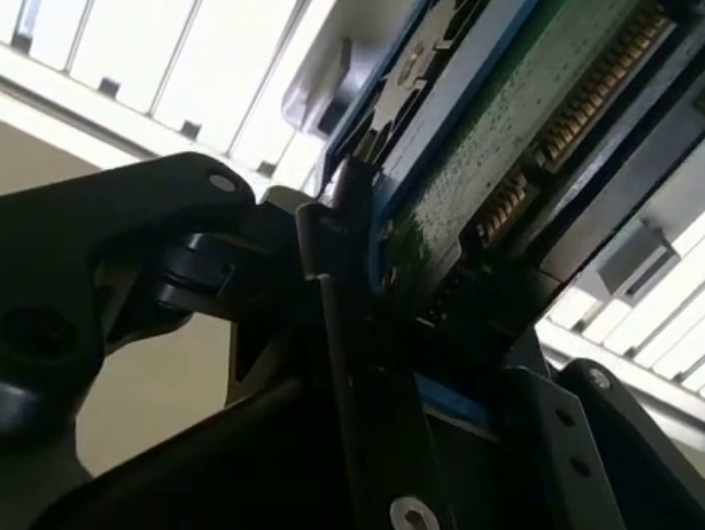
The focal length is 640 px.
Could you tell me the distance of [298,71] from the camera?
282 millimetres

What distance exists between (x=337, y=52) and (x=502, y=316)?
199mm

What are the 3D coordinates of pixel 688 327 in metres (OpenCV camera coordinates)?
(0.191, 0.036, 0.358)

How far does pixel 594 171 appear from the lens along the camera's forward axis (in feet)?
0.303

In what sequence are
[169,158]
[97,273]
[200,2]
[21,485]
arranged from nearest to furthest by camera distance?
[21,485] → [97,273] → [169,158] → [200,2]

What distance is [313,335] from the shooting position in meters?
0.092

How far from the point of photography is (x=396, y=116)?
14.7 centimetres

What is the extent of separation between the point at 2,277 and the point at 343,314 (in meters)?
0.044

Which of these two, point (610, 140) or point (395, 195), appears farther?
point (395, 195)

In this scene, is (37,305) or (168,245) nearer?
(37,305)

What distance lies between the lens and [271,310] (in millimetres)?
112

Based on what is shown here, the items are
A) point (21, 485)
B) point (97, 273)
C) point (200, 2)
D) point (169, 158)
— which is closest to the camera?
point (21, 485)

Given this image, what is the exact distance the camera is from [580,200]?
95mm

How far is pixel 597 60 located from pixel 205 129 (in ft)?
0.798

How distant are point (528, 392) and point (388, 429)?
32mm

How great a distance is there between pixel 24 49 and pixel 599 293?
0.309 meters

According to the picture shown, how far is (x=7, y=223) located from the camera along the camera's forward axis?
81 mm

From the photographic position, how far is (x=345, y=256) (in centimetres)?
11.6

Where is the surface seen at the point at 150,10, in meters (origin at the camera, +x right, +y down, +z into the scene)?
(-0.087, -0.110, 0.274)

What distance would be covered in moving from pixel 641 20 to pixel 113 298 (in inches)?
3.30

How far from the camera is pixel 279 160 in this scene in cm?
31.1

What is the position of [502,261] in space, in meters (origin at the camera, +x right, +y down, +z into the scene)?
(0.024, -0.001, 0.102)
